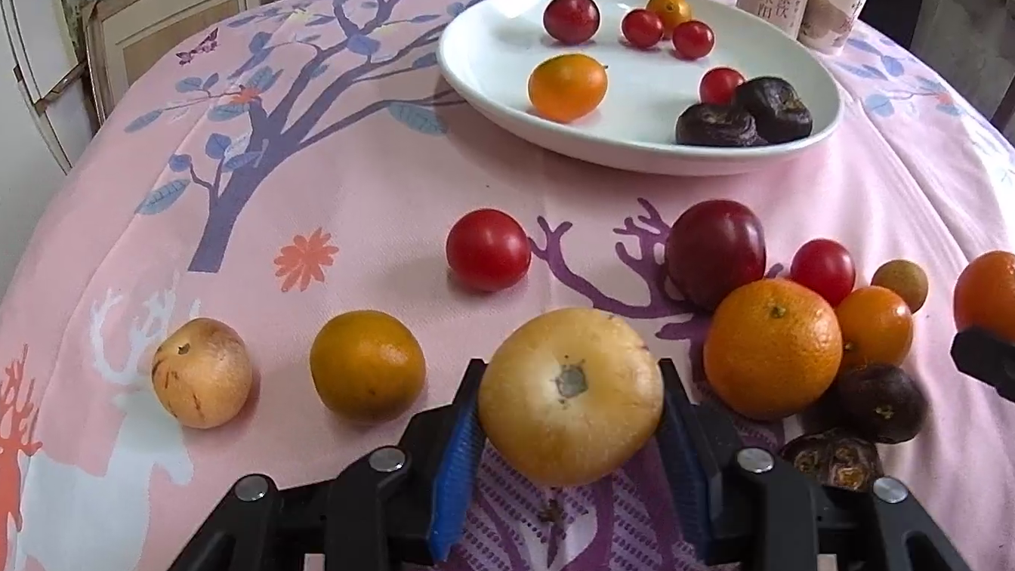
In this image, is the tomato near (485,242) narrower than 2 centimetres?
No
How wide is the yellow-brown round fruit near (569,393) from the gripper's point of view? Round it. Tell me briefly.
Something like 4 centimetres.
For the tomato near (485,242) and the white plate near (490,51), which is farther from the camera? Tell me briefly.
That would be the white plate.
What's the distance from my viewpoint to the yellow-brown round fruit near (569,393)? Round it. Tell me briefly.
Close to 10 centimetres.
